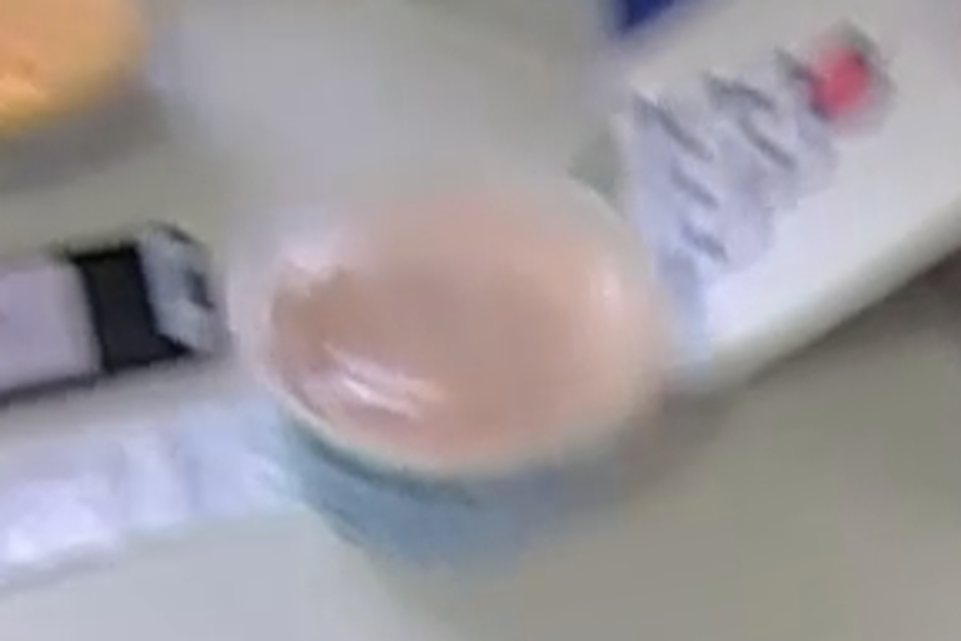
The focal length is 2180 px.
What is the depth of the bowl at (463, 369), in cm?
85.9
